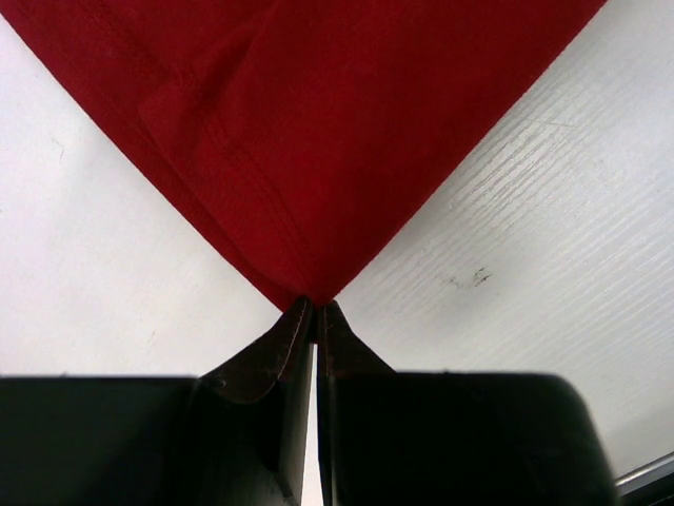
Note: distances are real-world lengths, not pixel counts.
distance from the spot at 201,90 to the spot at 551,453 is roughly 17.3 centimetres
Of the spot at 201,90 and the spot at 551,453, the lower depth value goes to the spot at 551,453.
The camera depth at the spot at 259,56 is 15.4 centimetres.
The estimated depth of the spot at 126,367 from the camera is 24.9 centimetres.
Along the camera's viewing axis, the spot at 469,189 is 16.9 centimetres out.
